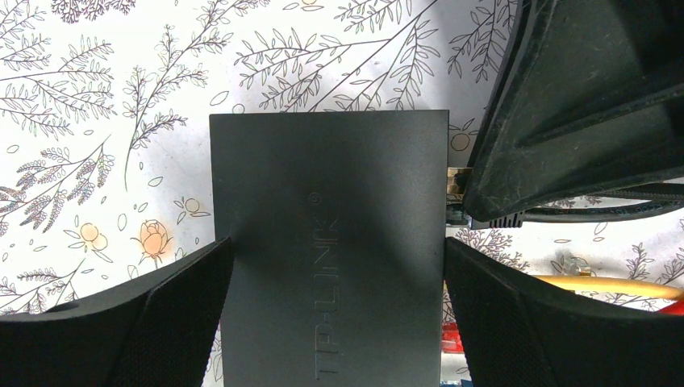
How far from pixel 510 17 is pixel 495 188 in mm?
80

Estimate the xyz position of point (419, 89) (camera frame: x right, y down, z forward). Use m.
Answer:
(0.035, -0.049, 0.159)

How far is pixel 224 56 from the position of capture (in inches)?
6.61

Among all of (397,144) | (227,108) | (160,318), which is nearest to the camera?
(160,318)

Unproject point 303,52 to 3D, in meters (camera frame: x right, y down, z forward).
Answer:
(-0.019, -0.068, 0.163)

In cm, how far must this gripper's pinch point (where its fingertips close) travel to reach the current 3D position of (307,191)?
2.5

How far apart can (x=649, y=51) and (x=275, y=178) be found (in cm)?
12.6

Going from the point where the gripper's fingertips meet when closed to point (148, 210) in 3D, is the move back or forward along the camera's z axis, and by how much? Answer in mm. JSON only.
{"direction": "forward", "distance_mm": 34}

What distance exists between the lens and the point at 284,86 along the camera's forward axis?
0.166 m

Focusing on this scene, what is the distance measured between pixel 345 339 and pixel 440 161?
85 mm

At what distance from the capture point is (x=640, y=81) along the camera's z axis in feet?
0.310

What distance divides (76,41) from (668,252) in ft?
0.997

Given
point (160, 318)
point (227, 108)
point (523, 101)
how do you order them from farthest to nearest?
point (227, 108), point (523, 101), point (160, 318)

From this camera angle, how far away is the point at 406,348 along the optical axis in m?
0.146

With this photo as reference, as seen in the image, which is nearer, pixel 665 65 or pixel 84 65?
pixel 665 65

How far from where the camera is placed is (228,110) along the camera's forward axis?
17.1 cm

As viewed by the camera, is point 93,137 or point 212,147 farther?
point 93,137

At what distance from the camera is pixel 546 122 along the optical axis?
0.363ft

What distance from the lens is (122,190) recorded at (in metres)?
0.184

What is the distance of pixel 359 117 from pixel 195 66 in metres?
0.092

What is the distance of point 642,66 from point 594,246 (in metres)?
0.094

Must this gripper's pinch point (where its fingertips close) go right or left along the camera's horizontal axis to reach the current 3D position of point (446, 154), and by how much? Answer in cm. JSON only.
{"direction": "right", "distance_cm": 4.2}

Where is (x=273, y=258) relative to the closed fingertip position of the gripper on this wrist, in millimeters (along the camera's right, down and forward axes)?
(-28, 8, 0)

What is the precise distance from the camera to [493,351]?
9.8 centimetres

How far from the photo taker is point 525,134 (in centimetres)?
11.5

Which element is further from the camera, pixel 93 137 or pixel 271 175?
pixel 93 137

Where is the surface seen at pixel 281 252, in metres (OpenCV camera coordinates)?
(-0.027, 0.024, 0.149)
